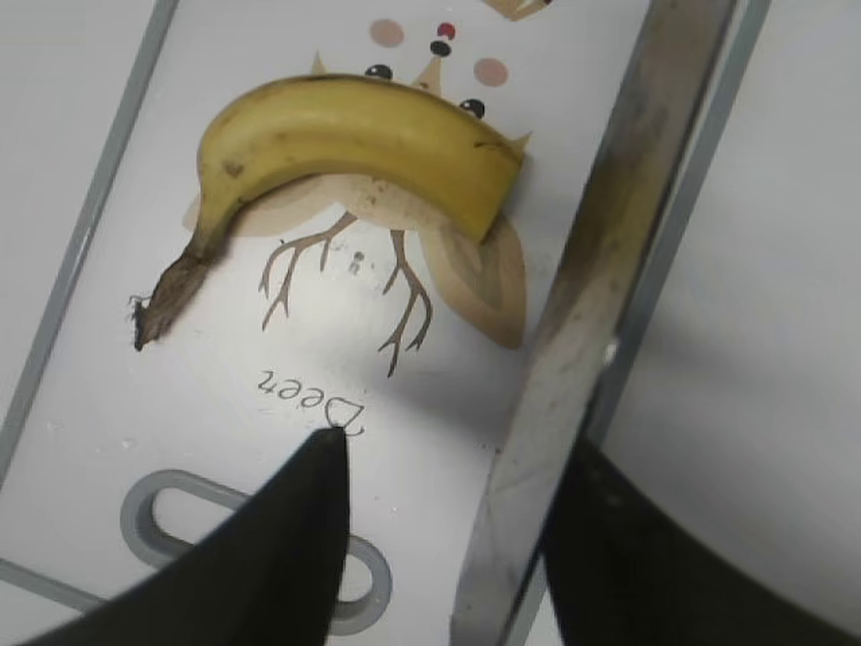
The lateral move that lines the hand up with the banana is 5 cm to the left.
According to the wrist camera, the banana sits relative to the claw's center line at 5 cm up.
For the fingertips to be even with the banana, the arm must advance 13 cm.
